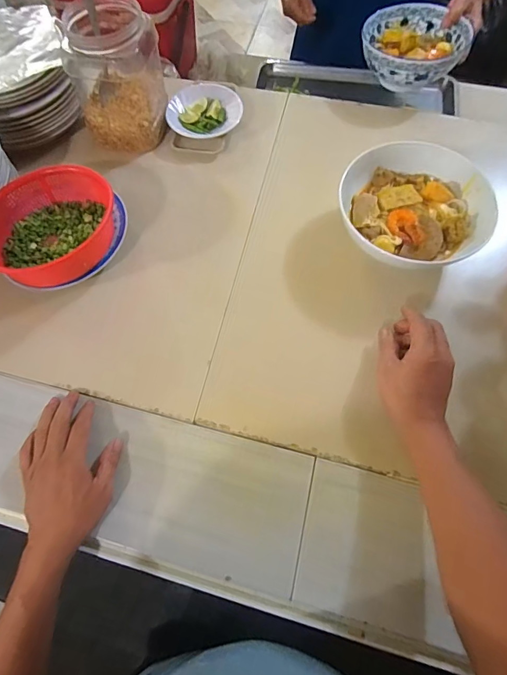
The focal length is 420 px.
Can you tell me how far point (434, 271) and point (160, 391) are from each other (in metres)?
0.39

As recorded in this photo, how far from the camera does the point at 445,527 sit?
398 millimetres

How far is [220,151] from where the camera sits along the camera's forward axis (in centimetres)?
67.1

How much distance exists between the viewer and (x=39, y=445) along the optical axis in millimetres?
464

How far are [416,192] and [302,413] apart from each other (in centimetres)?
33.9

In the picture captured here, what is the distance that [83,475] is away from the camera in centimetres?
43.7

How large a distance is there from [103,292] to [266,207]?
0.28 metres

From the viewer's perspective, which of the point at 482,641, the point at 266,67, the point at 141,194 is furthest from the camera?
the point at 266,67

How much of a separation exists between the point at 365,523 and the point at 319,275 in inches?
12.09

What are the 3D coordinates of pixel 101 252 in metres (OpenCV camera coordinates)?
(-0.203, -0.114, 0.540)

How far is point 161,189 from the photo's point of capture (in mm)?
650

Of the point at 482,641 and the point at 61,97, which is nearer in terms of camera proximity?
the point at 482,641

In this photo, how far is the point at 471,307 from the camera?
591mm

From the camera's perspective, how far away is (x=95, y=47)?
570 mm

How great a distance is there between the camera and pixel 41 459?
455 mm

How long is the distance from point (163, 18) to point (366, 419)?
2.898ft

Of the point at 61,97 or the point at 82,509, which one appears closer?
the point at 82,509

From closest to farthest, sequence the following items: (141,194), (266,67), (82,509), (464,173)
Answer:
(82,509) → (464,173) → (141,194) → (266,67)

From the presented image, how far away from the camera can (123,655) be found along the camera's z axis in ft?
2.45

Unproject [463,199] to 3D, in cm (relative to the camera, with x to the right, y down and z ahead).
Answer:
(28.6, -19.0, 59.4)

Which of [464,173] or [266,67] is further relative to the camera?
[266,67]

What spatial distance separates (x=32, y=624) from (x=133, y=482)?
0.514ft

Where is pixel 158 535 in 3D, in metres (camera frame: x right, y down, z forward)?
(-0.106, 0.218, 0.460)
